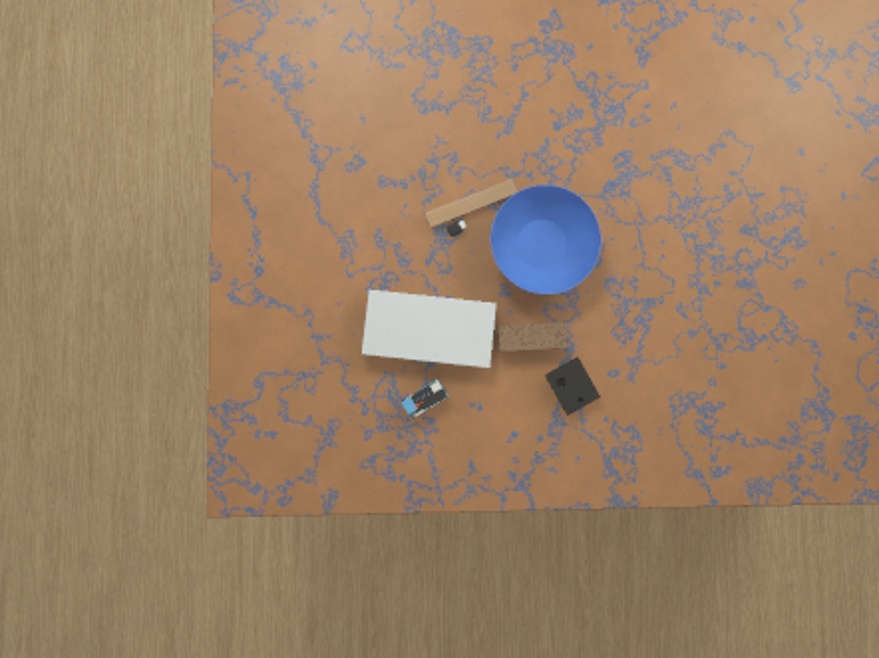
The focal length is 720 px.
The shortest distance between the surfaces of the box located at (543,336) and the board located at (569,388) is 2.1 cm.
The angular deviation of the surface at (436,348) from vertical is 90°.
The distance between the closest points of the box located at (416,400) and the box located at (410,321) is 2.4 cm.
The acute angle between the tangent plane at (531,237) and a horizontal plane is 1°.
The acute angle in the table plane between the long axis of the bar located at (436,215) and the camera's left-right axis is 22°.
